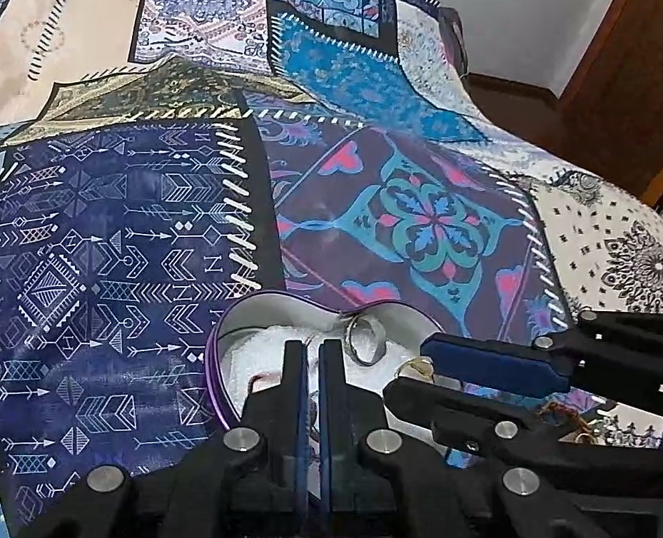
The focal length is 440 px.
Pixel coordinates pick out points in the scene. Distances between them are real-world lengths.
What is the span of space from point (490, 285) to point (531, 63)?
6.866 ft

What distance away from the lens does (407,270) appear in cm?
23.4

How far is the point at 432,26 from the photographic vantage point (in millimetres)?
681

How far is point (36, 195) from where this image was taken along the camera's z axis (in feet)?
0.595

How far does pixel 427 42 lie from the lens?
0.670 meters

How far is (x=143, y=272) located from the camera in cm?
18.2

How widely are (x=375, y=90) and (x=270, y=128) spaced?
1.112ft

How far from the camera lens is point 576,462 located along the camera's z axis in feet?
0.278

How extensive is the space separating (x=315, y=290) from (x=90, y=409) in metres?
0.119

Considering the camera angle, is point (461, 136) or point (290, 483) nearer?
point (290, 483)

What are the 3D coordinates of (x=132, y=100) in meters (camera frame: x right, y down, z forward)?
(-0.149, -0.124, 0.286)

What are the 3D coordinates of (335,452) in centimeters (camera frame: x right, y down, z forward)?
(0.1, 3.6, 8.0)

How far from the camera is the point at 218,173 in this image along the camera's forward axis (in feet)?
0.714

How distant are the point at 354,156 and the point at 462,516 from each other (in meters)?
0.227

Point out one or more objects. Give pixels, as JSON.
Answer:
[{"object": "silver ring", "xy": [367, 341]}]

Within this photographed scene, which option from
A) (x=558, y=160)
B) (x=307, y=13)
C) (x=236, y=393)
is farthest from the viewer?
(x=307, y=13)

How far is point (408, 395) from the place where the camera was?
14.6 cm

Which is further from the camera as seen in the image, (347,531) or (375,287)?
(375,287)
